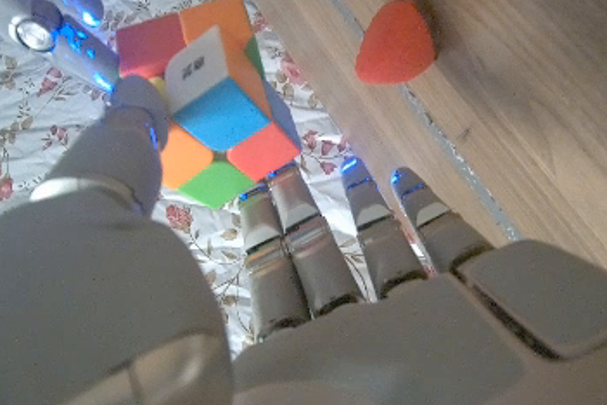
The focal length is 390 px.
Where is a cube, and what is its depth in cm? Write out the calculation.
Position in the image: (215, 83)
Edges: (185, 48), (245, 139)
Apparent span = √((245 - 185)² + (139 - 48)²) = 109 px
Actual span ≈ 3.5 cm
Distance = focal length × actual span / apparent span = 390 × 3.5 / 109 = 12.5 cm
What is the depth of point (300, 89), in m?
0.606
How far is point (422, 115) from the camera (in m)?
0.292
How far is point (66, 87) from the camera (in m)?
0.647
